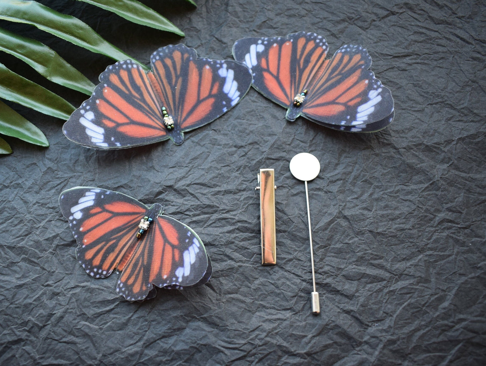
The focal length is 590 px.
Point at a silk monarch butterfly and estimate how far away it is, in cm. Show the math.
Location: (157, 100)
Edges: (63, 129), (249, 72)
Apparent span = √((249 − 63)² + (129 − 72)²) = 195 px
Actual span ≈ 9.9 cm
Depth = focal length × actual span ÷ apparent span = 590 × 9.9 ÷ 195 = 30.0 cm
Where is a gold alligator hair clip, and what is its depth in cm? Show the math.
Location: (267, 214)
Edges: (266, 169), (268, 264)
Apparent span = √((268 − 266)² + (264 − 169)²) = 95 px
Actual span ≈ 4.6 cm
Depth = focal length × actual span ÷ apparent span = 590 × 4.6 ÷ 95 = 28.6 cm
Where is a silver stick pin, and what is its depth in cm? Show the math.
Location: (306, 174)
Edges: (303, 152), (316, 313)
Apparent span = √((316 − 303)² + (313 − 152)²) = 162 px
Actual span ≈ 8.1 cm
Depth = focal length × actual span ÷ apparent span = 590 × 8.1 ÷ 162 = 29.5 cm
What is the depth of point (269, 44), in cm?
31.1
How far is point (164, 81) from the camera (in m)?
0.30
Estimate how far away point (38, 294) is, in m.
0.28
